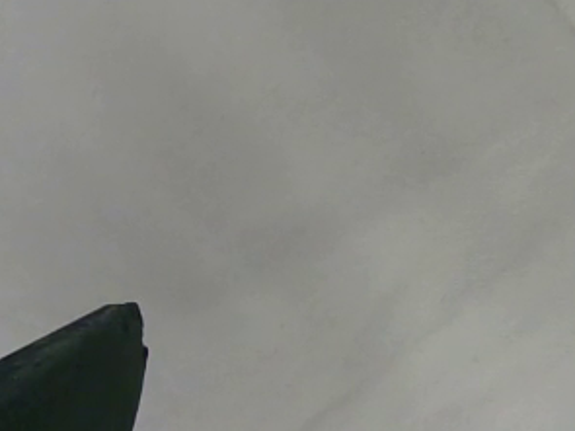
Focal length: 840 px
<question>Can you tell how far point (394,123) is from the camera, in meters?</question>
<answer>0.293 meters</answer>
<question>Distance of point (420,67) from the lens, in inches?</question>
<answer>11.3 inches</answer>
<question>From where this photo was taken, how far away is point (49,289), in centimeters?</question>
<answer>33.2 centimeters</answer>
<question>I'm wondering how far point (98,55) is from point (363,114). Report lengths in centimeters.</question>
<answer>9.7 centimeters</answer>
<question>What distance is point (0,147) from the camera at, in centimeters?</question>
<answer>32.7 centimeters</answer>
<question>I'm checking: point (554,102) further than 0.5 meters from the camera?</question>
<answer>No</answer>
